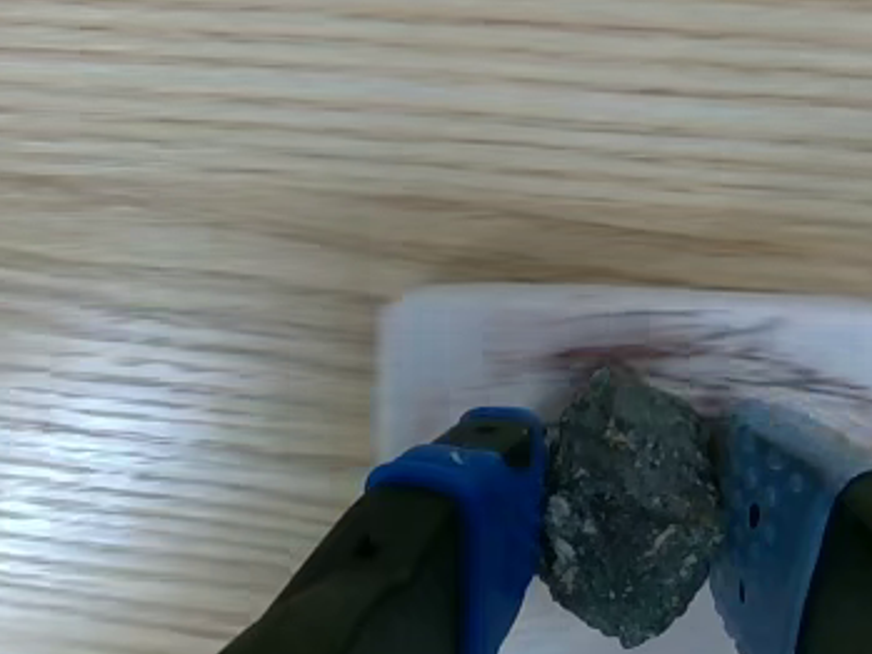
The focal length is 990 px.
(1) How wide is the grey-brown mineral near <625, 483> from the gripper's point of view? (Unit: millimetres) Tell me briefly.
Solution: The true width of the grey-brown mineral near <625, 483> is 23 mm.
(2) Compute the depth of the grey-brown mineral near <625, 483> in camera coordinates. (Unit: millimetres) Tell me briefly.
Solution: The camera sees the grey-brown mineral near <625, 483> at a depth of 129 mm.
